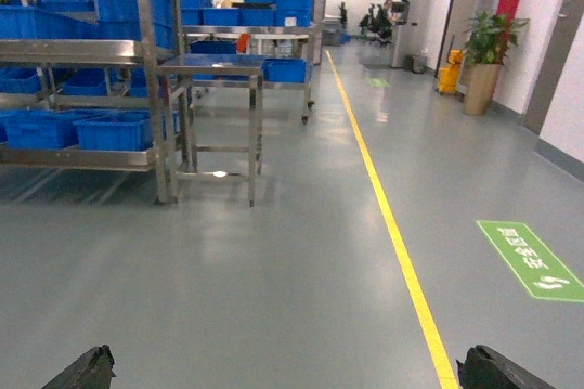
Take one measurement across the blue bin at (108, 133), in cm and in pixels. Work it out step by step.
Physical size: about 38.9 cm
Endpoints: (78, 136), (150, 129)
Size in the image = sqrt((150 - 78)^2 + (136 - 129)^2) = 72 px
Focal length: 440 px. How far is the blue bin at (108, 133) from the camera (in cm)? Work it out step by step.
Depth = focal length * physical size / size in the image = 440 * 38.9 / 72 = 237.7 cm
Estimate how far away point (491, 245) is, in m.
2.224
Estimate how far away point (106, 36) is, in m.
2.515
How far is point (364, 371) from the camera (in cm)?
145.9
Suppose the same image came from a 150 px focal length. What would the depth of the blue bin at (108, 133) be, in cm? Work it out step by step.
Depth = focal length * physical size / size in the image = 150 * 38.9 / 72 = 81.0 cm
